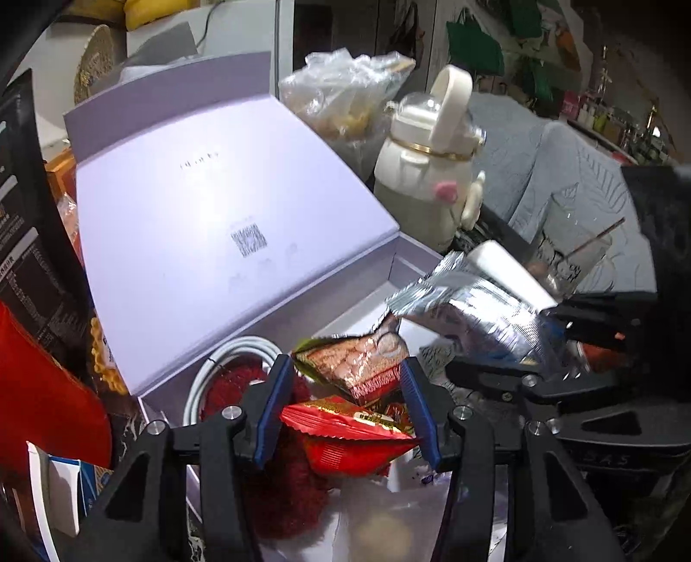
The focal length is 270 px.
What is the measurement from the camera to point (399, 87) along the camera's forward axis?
0.26m

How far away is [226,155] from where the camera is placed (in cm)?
17.5

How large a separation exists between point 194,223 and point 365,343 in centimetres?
13.1

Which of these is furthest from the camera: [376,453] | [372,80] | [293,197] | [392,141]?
[372,80]

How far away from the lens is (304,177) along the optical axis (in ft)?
0.63

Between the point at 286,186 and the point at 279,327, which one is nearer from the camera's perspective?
the point at 279,327

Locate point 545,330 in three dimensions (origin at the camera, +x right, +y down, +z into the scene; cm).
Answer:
(10.1, 1.9, 10.5)

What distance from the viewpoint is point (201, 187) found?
0.16 meters

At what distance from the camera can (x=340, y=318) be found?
0.694ft

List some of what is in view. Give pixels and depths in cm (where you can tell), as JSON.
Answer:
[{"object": "coiled white cable", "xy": [203, 381]}, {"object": "peanut-print snack packet", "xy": [363, 359], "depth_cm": 13.7}, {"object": "red snack packet", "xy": [346, 441], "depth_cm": 8.7}]

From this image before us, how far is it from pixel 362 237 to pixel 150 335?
15.4cm

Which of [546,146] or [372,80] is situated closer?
[372,80]

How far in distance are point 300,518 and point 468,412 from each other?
0.09 metres

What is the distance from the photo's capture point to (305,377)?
142 mm

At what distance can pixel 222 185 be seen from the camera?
16.5 cm

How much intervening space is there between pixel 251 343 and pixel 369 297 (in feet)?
0.40

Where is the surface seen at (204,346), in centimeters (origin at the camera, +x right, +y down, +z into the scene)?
(-7.5, 2.9, 12.7)

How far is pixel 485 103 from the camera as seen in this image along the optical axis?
0.54m
